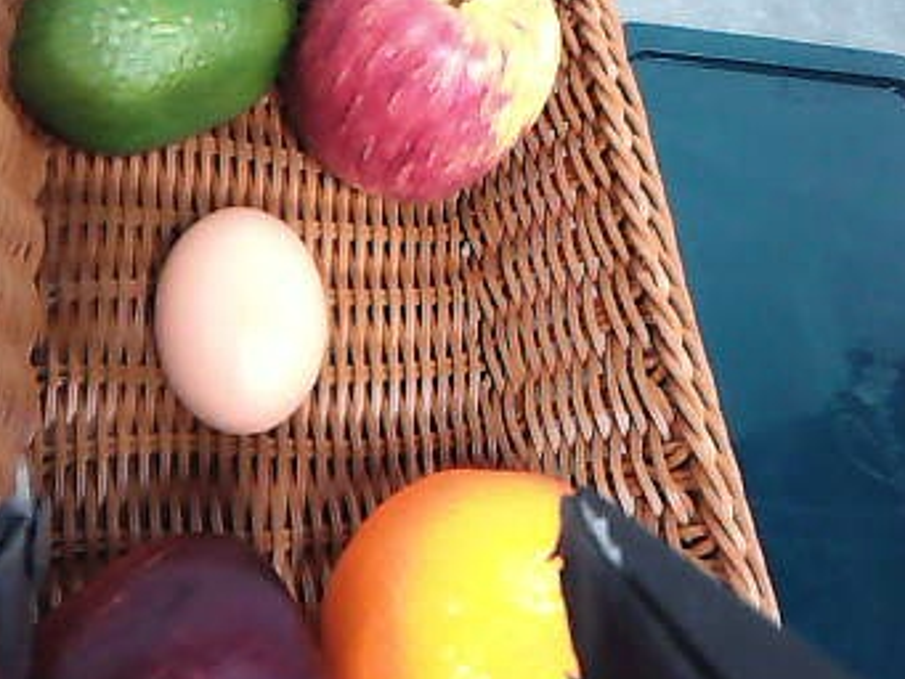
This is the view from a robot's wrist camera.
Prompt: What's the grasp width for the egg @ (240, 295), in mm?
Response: The physical width of the egg @ (240, 295) comes out to 43 mm.

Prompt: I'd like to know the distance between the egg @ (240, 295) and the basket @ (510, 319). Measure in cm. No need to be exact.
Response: The real-world distance between the egg @ (240, 295) and the basket @ (510, 319) is approximately 9 cm.

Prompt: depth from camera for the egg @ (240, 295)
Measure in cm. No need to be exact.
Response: Measured from the camera, the egg @ (240, 295) is 29 cm away.

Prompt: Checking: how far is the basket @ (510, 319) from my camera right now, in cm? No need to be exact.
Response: The distance between the lens and the basket @ (510, 319) is 35 cm.

